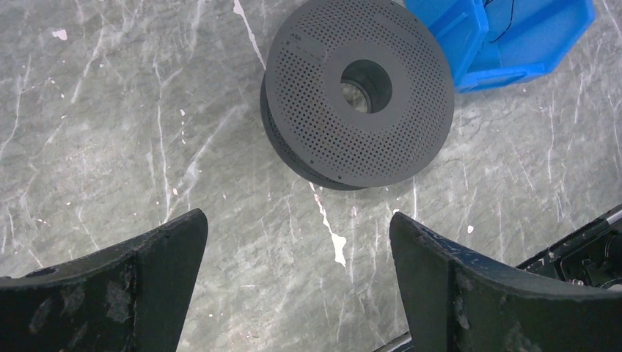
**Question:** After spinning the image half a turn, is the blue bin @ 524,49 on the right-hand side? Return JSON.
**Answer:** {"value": "no"}

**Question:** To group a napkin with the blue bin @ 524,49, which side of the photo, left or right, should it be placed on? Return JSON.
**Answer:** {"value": "right"}

